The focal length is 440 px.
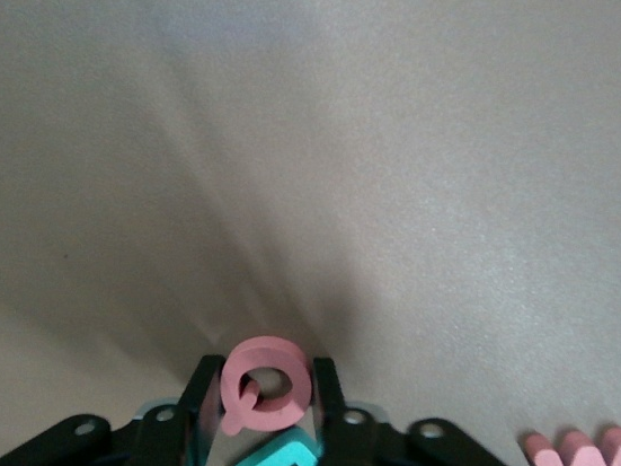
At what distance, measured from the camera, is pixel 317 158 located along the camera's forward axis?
0.454ft

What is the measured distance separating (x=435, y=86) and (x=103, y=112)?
0.342 feet

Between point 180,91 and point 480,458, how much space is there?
129 millimetres

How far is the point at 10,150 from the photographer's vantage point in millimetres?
139

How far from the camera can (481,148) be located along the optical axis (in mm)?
137

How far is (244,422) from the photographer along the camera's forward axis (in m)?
0.15

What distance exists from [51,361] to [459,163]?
158 mm

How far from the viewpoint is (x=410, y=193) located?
14.1 cm

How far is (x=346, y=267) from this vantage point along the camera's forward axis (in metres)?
0.15

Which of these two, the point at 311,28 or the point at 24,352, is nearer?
the point at 311,28

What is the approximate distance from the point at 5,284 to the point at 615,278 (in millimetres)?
208

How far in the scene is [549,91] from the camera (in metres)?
0.13

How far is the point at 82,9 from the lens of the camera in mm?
130

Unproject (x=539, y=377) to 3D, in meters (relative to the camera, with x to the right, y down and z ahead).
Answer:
(0.080, 0.050, 0.154)

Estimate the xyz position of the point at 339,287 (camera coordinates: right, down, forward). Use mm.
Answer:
(10, 18, 148)

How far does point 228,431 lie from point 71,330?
0.07 metres

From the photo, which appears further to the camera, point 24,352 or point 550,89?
point 24,352

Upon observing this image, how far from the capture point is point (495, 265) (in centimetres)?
14.5

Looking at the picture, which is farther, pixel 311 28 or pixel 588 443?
pixel 588 443

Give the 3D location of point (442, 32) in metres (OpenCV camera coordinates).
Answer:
(0.039, -0.060, 0.130)

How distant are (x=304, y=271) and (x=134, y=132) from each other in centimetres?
7.1
